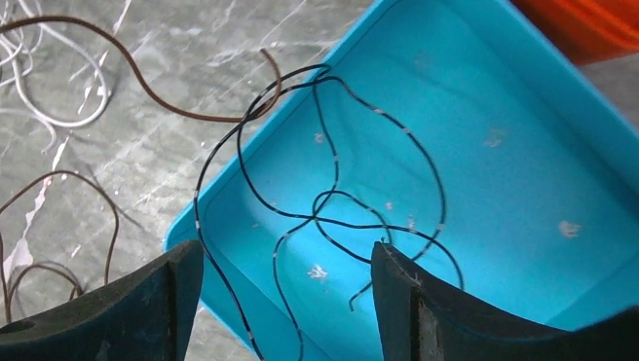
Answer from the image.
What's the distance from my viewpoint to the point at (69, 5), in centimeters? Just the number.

24.0

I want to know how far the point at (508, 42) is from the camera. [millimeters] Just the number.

192

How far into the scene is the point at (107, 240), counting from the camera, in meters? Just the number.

0.259

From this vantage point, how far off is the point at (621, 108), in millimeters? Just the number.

221

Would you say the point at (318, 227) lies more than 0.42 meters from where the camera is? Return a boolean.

false

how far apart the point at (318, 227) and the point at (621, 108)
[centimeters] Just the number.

16.9

